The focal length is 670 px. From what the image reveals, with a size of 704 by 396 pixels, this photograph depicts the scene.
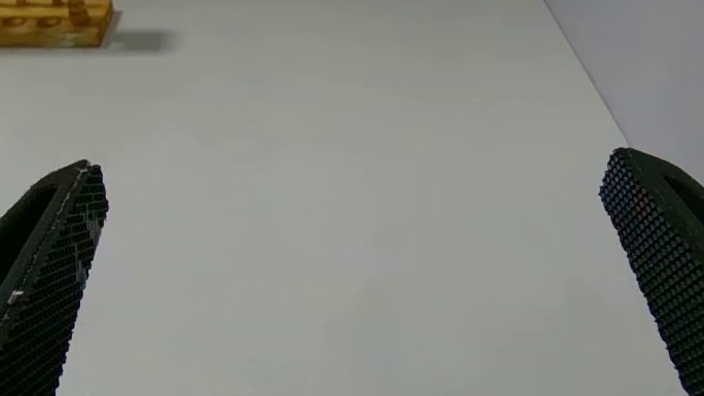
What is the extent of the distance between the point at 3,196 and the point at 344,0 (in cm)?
34.9

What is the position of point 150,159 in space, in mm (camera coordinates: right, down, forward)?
(-134, -25, 436)

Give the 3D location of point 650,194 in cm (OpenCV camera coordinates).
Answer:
(4.7, 0.0, 11.1)

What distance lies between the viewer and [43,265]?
0.302ft

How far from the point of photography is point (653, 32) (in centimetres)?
46.0

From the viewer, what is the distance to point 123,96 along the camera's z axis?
1.596 ft

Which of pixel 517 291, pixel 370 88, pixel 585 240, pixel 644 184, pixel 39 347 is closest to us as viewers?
pixel 39 347

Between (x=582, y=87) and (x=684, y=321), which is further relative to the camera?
(x=582, y=87)

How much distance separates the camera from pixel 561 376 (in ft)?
1.097

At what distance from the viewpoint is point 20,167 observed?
42.2 cm

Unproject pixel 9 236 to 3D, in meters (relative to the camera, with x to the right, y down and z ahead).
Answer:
(-0.051, 0.006, 0.097)

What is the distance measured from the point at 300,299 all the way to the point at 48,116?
0.796 feet

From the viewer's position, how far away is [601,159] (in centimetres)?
47.2

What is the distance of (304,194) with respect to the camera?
42.2 cm

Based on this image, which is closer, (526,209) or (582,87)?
(526,209)

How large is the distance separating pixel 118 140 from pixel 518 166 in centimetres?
27.2

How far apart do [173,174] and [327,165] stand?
0.101 metres

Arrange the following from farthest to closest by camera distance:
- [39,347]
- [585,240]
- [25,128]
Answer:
[25,128]
[585,240]
[39,347]

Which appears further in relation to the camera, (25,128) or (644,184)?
(25,128)

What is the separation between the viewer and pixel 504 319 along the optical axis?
1.179 feet

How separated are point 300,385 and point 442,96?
0.893 ft

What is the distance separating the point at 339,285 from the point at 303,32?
27.6 centimetres

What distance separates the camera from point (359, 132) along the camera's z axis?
47.3 cm
